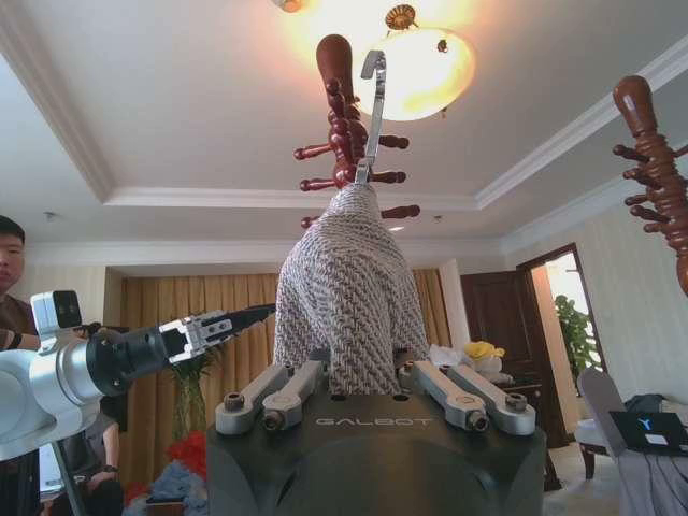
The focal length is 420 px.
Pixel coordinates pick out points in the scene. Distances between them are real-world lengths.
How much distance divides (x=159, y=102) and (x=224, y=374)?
3232 mm

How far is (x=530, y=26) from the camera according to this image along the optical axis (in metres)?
2.12

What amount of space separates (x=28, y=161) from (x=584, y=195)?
15.465ft

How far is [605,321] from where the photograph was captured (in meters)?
4.10

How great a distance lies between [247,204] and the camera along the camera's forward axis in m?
3.69

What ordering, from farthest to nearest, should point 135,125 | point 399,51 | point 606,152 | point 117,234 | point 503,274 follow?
point 503,274 → point 117,234 → point 606,152 → point 135,125 → point 399,51

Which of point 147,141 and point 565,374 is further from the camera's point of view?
point 565,374

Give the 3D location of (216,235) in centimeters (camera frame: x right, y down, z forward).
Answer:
(-127.5, -26.2, 437.9)

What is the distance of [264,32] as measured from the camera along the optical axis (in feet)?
6.59

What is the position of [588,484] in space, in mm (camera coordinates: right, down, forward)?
(1941, 1740, 3243)

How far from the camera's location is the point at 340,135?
89.0 centimetres

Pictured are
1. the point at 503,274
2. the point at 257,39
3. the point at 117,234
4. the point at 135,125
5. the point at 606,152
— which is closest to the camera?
the point at 257,39

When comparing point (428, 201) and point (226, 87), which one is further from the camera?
point (428, 201)

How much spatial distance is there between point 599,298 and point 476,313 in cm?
127.4

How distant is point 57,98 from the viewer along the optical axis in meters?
2.30

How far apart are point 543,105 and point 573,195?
1725 millimetres

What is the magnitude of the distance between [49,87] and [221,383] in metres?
3.42

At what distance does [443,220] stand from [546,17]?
8.565ft

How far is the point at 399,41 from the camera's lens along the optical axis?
5.302 feet

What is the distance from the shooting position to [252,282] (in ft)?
17.00

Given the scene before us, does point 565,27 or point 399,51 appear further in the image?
point 565,27

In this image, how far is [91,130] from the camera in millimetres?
2623

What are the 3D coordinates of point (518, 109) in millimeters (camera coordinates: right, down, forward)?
(1215, -1030, 2830)
